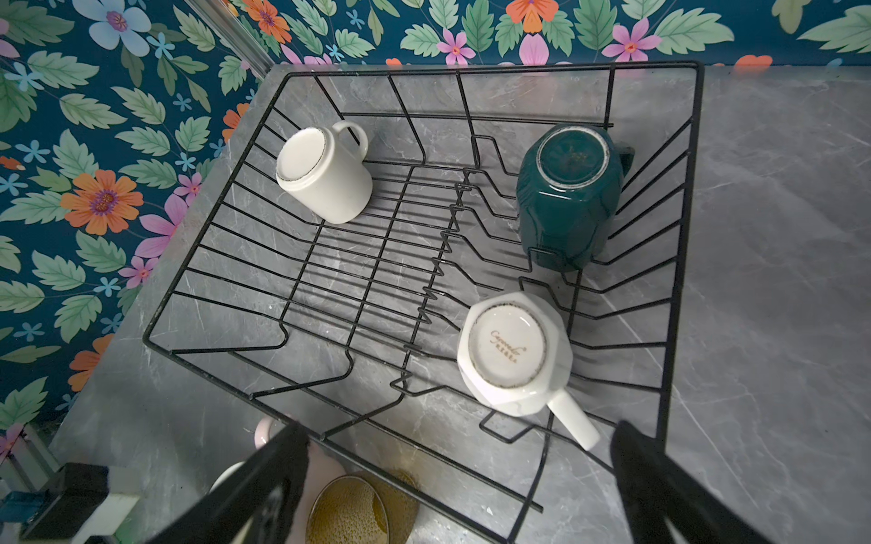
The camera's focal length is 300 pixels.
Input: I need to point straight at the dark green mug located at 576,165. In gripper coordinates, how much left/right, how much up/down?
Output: 8.2 centimeters right, 5.2 centimeters up
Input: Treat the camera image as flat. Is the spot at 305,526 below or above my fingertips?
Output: below
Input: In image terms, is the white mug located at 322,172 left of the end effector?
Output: yes
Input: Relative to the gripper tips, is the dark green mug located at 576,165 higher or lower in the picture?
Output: higher
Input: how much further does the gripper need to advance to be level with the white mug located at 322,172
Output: 27.5 centimeters
